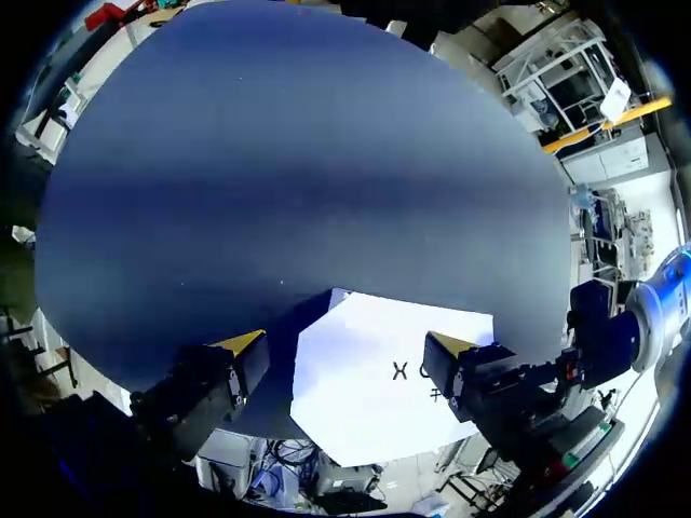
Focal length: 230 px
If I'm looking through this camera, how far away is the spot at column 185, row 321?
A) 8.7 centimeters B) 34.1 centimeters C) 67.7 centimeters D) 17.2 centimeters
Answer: D) 17.2 centimeters
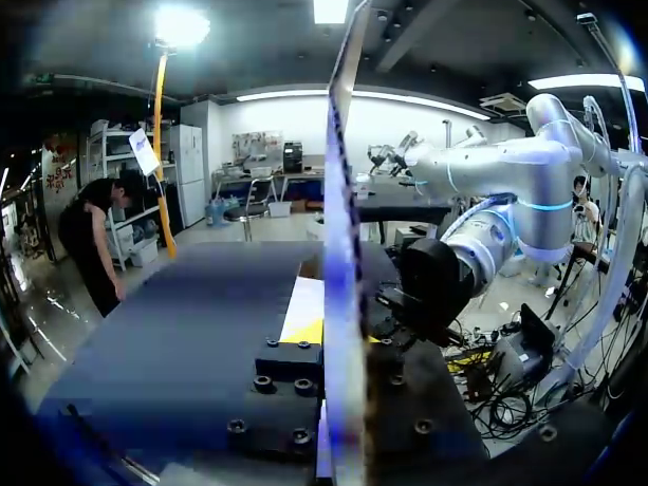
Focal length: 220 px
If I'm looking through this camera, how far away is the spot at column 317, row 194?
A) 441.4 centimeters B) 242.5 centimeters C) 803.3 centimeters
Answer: A) 441.4 centimeters
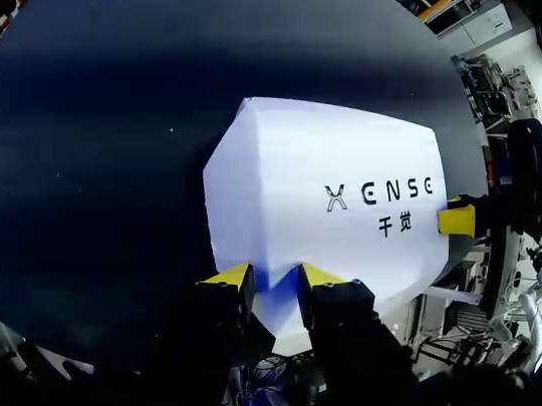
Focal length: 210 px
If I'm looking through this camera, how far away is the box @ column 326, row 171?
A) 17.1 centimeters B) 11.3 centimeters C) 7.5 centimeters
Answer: B) 11.3 centimeters
